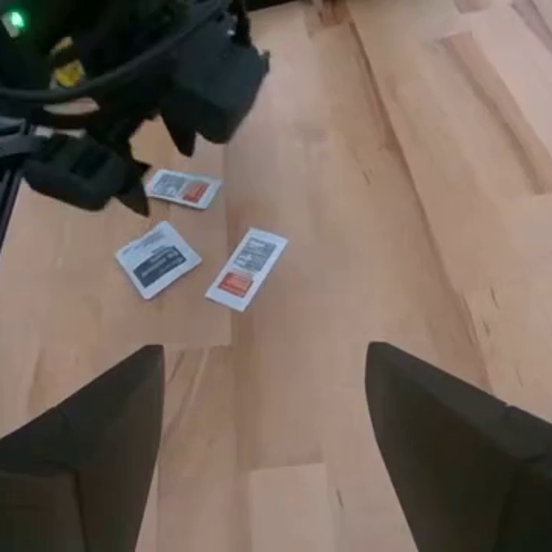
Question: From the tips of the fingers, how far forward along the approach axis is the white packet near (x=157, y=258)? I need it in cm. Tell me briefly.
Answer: Approx. 25.4 cm.

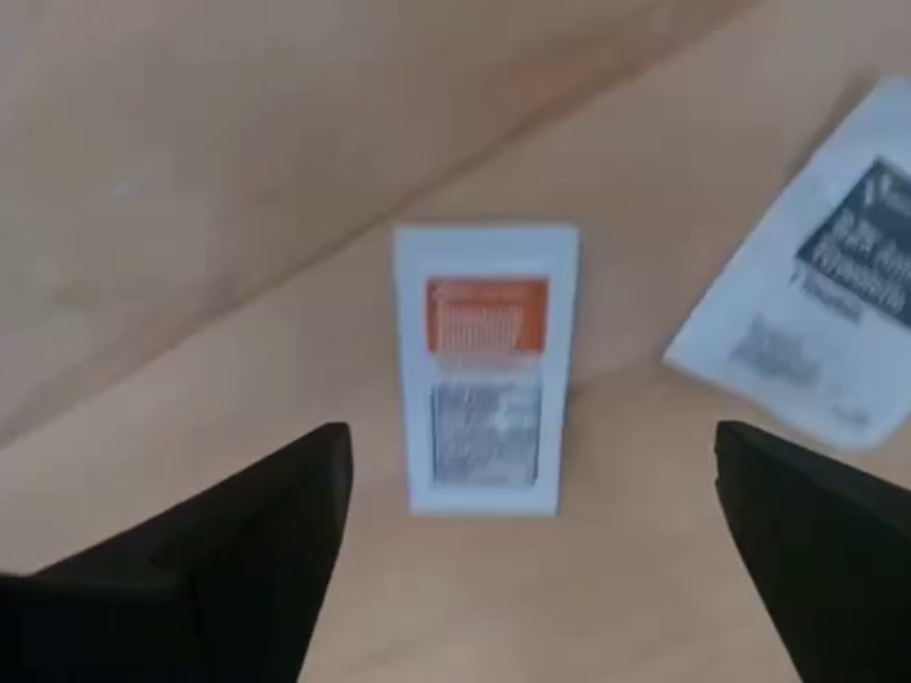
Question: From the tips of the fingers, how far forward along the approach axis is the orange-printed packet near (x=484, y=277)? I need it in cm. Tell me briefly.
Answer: Approx. 1.0 cm.

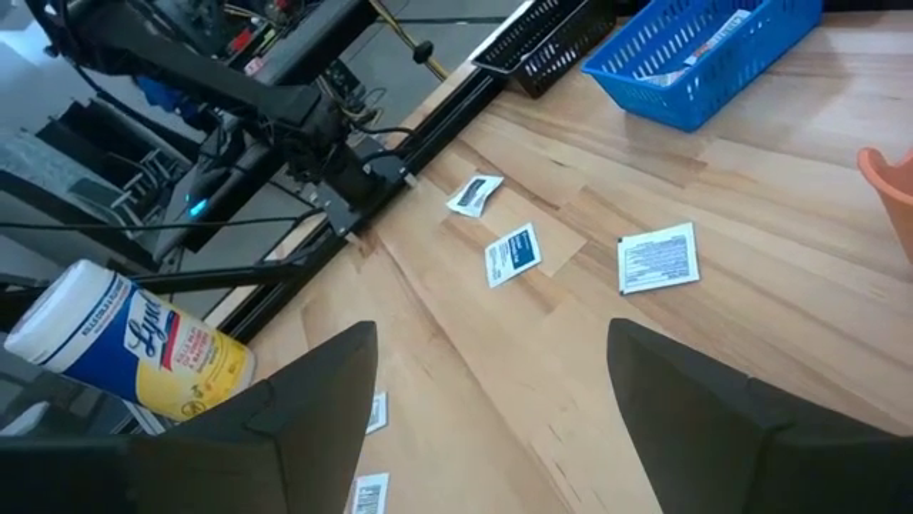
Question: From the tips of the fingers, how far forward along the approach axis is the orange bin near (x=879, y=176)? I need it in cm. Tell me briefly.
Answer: Approx. 8.3 cm.

